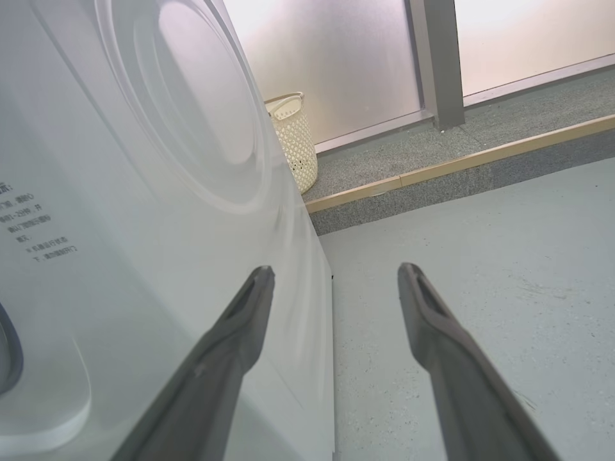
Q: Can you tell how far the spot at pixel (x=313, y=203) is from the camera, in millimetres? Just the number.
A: 926
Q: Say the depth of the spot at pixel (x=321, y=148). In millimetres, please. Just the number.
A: 1165
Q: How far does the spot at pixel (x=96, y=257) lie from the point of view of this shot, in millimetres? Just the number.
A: 192
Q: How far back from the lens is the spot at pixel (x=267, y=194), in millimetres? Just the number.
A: 461
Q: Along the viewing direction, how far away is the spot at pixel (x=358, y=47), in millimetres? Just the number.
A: 1047
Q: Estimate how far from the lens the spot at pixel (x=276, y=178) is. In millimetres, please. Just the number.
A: 528
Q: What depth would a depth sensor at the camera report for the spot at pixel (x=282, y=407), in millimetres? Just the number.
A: 330
